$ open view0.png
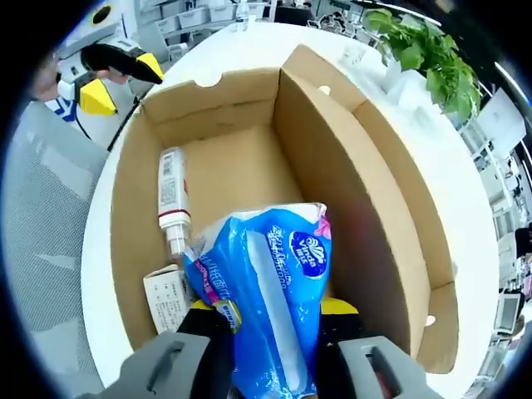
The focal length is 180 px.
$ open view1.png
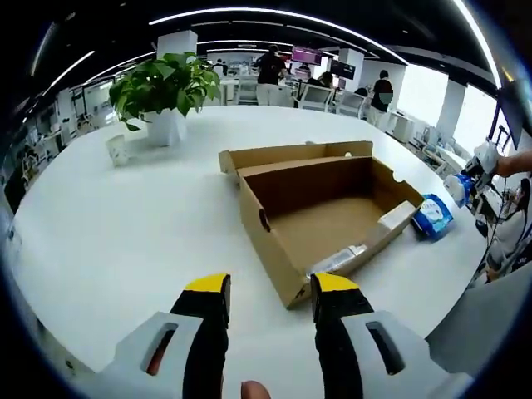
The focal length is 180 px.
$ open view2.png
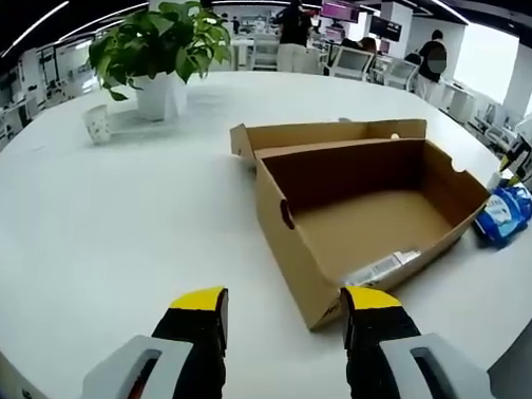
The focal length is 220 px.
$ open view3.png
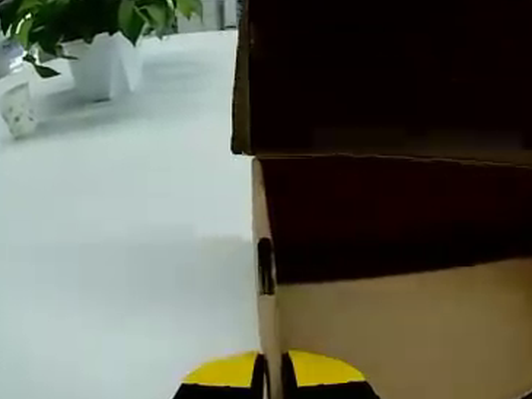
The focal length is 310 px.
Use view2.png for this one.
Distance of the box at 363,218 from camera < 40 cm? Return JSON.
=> {"answer": true}
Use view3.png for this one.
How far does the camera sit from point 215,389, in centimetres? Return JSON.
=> {"answer_cm": 8.1}
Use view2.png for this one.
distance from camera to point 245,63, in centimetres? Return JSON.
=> {"answer_cm": 284.5}
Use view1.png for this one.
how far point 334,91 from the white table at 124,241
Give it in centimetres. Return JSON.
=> {"answer_cm": 299.8}
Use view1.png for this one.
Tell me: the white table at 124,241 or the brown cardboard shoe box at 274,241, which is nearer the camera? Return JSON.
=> {"answer": "brown cardboard shoe box"}
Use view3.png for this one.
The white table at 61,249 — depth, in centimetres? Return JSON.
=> {"answer_cm": 23.3}
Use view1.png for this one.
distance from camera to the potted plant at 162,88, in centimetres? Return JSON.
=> {"answer_cm": 32.1}
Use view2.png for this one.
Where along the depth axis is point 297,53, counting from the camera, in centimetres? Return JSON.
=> {"answer_cm": 234.6}
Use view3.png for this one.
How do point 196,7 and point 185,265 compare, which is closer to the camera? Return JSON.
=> {"answer": "point 185,265"}
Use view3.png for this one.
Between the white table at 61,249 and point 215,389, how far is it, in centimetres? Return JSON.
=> {"answer_cm": 22.8}
